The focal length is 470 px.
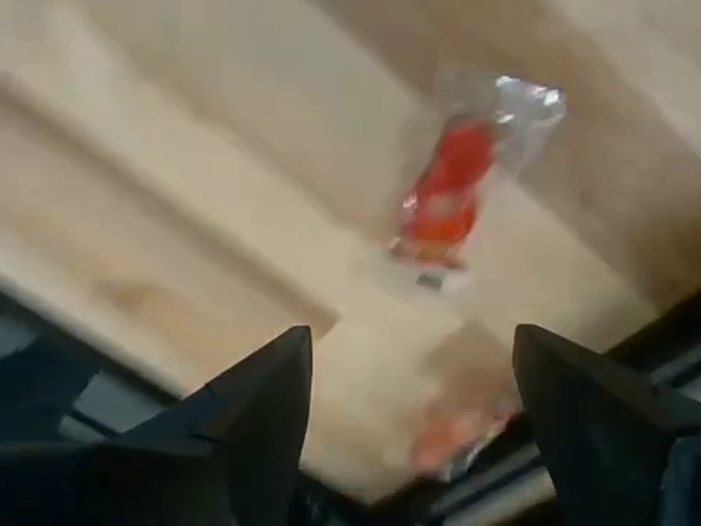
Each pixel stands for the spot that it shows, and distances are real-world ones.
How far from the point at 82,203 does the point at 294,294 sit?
0.300 ft

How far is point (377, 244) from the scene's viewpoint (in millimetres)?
179

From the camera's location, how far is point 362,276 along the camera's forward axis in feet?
0.617

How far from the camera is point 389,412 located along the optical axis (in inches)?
8.83

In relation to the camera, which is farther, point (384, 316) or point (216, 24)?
point (384, 316)

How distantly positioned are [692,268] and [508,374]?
0.081 m

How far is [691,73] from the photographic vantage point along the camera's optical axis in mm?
131

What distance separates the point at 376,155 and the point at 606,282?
9.6cm

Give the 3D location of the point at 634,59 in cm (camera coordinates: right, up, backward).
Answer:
(8.2, 5.9, -13.2)

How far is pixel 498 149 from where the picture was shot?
15.2cm

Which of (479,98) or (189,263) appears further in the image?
(189,263)

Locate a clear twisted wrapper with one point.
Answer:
[453,193]

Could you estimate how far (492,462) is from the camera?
0.214 meters

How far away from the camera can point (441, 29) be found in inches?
5.45

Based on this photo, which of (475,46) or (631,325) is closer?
(475,46)

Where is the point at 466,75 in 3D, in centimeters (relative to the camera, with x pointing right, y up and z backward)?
(3.6, 5.7, -14.3)

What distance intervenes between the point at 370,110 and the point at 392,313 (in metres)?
0.082

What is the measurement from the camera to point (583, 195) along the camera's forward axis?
15.5 centimetres
